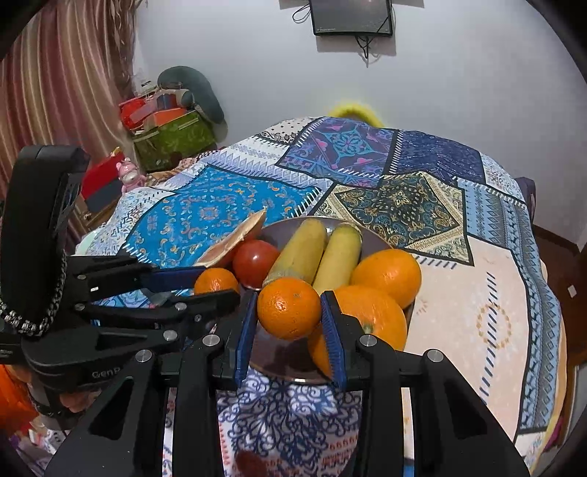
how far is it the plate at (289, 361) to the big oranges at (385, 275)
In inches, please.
Approx. 4.0 inches
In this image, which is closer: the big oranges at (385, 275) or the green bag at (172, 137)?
The big oranges
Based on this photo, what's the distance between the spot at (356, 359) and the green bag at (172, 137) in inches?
Approx. 59.3 inches
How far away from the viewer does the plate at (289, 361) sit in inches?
Approx. 6.6 inches
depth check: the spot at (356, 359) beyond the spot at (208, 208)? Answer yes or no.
No
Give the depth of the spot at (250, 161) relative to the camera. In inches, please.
Approx. 17.3 inches
